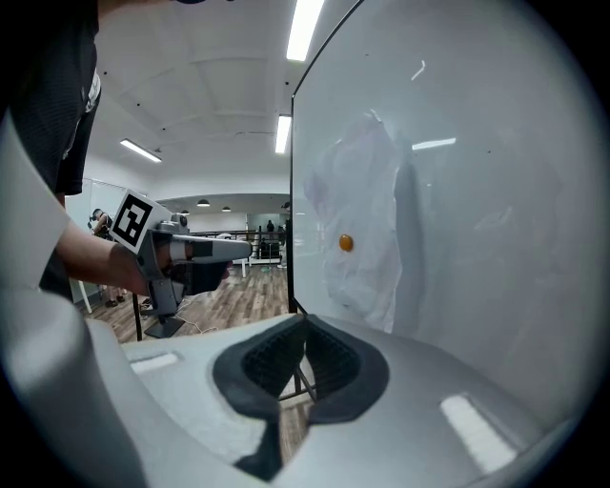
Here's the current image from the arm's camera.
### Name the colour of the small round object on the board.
Orange

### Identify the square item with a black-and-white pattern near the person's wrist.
It is a printed fiducial marker, similar to a QR code.

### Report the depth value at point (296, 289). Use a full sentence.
Measured from the camera, point (296, 289) is 54 cm away.

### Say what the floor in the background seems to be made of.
Wood or wood-look planks

